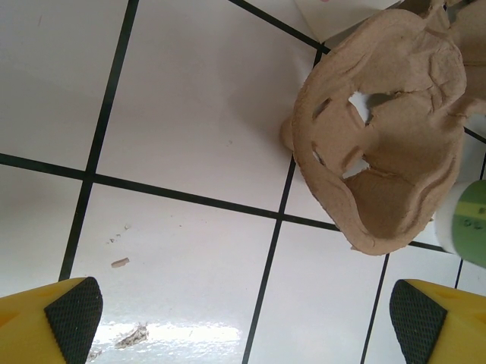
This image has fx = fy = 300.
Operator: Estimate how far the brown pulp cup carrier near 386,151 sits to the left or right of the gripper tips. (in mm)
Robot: It comes to 90 millimeters to the right.
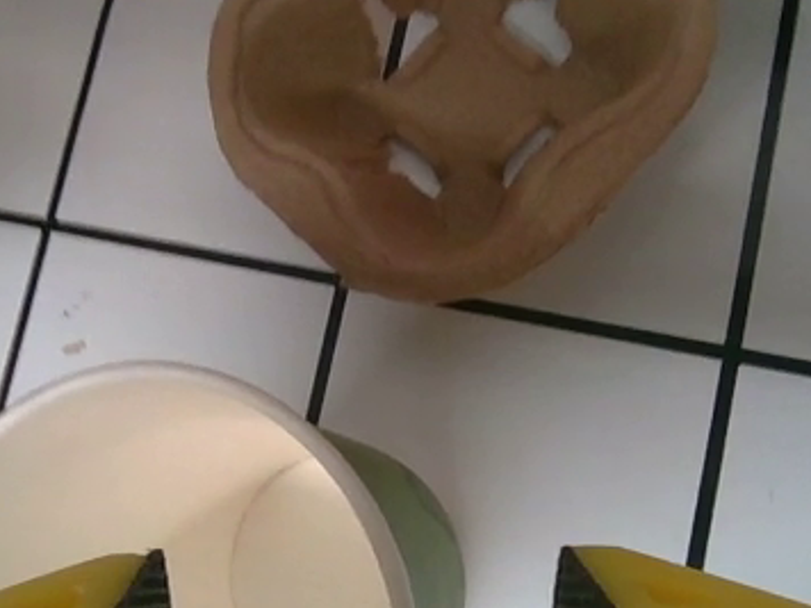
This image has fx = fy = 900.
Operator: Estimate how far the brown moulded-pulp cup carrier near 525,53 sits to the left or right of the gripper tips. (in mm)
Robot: It comes to 46 millimeters to the right.
